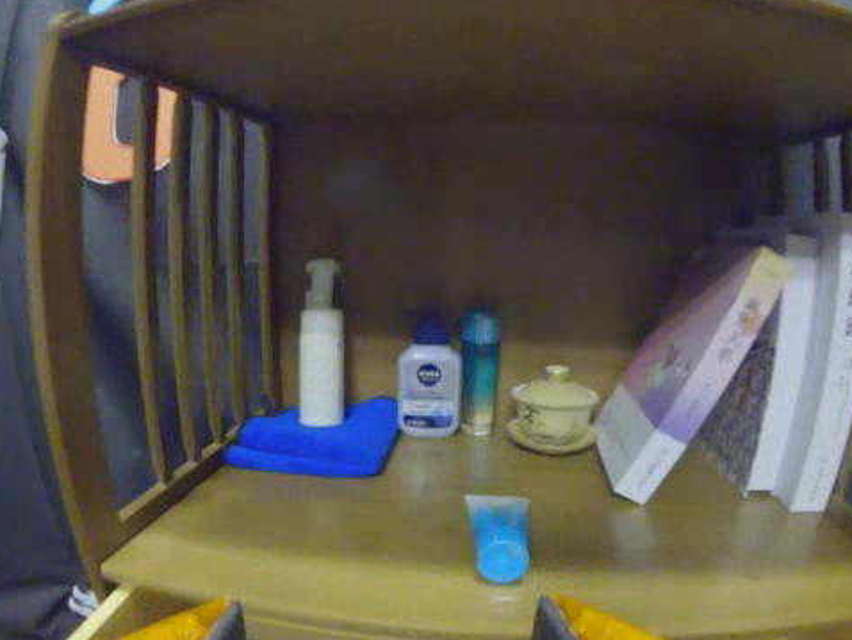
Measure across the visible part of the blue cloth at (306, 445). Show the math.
True size ≈ 15.7 cm
Opposite edges: (228, 457), (395, 433)
Apparent size = √((395 − 228)² + (457 − 433)²) = 169 px
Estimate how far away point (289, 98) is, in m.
0.46
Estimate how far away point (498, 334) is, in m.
0.55
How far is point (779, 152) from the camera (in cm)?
45.8
